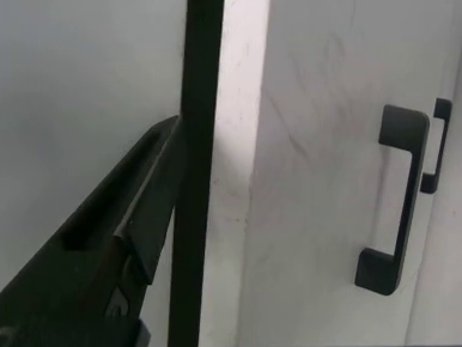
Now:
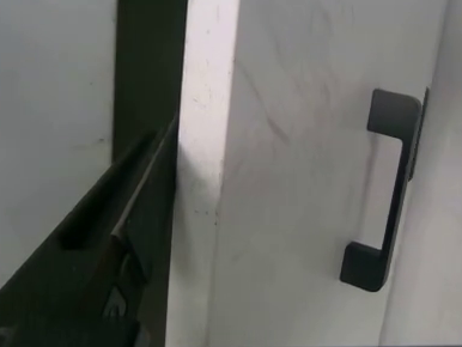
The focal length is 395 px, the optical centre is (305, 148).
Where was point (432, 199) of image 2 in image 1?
[453, 208]
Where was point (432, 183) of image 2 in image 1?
[453, 192]
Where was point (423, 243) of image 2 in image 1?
[444, 252]
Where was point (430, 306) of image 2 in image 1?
[453, 316]
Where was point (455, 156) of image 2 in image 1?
out of view
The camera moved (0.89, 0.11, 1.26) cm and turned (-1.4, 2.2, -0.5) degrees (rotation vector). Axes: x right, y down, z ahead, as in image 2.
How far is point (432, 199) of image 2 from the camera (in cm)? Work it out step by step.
In image 1: (453, 208)
Lens distortion: small
Without the rotation = (453, 208) rotated by (1.4, -2.2, 0.5) degrees = (435, 199)
Parallax in x = 435 - 432 = 3 px, too small to triangulate
Estimated depth ≈ 62.1 cm
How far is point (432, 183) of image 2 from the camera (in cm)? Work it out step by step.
In image 1: (453, 192)
Lens distortion: small
Without the rotation = (453, 192) rotated by (1.4, -2.2, 0.5) degrees = (435, 183)
Parallax in x = 435 - 432 = 3 px, too small to triangulate
Estimated depth ≈ 61.8 cm
